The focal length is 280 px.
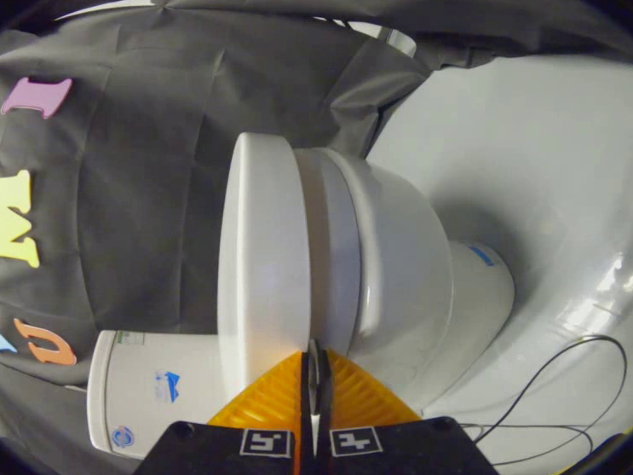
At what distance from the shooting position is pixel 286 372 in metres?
0.11

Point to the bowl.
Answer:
(405,266)

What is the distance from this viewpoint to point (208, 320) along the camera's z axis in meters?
1.07

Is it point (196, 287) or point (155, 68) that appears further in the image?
point (196, 287)

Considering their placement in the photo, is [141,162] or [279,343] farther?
[141,162]

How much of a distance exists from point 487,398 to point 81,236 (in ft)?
4.00

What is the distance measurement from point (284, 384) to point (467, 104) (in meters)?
0.65

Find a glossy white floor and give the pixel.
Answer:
(572, 189)

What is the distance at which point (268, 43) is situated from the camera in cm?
62.1

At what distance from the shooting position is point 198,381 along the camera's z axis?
0.42m

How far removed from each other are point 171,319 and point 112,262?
37.6 centimetres

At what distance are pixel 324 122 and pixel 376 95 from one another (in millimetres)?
225

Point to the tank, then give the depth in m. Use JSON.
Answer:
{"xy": [146, 398], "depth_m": 0.329}

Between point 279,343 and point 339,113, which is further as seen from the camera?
point 339,113

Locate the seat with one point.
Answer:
[335, 249]

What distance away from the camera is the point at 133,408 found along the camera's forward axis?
0.29 meters

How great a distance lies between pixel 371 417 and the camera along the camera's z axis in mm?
75

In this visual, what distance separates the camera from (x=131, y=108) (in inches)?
25.29

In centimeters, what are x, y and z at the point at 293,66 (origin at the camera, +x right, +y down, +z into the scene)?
(-7.2, -62.8, 70.9)

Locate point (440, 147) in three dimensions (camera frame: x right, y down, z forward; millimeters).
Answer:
(283, -238, 555)

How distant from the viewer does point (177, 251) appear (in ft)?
3.02

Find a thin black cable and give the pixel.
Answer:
(602, 338)
